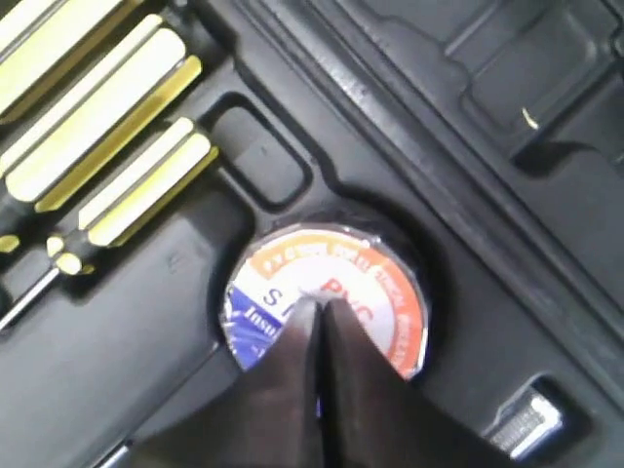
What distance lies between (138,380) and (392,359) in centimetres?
6.7

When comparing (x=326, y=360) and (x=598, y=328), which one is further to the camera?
(x=598, y=328)

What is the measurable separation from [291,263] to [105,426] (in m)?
0.068

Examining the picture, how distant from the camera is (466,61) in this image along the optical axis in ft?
0.472

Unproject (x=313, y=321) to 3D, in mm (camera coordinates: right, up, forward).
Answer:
(0, -22, 101)

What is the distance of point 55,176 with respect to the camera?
12.9 centimetres

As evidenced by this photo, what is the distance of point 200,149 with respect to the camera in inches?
5.04

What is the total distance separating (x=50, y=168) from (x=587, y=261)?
5.59 inches

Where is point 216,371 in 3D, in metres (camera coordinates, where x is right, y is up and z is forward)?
(-0.026, -0.044, 0.134)

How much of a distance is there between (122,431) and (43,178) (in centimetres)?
7.1

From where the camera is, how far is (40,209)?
133 mm

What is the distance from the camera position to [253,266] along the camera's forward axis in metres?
0.120

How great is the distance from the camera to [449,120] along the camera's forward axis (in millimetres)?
125

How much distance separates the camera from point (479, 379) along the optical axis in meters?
0.129

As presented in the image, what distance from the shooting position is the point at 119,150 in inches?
5.34

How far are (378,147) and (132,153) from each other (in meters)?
0.068

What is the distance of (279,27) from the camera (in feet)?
0.408

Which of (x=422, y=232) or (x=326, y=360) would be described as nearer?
(x=326, y=360)

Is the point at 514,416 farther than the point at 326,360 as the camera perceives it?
Yes

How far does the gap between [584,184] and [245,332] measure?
9.4 cm

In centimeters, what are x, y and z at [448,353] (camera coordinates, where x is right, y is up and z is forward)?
(3.7, -3.7, 12.8)
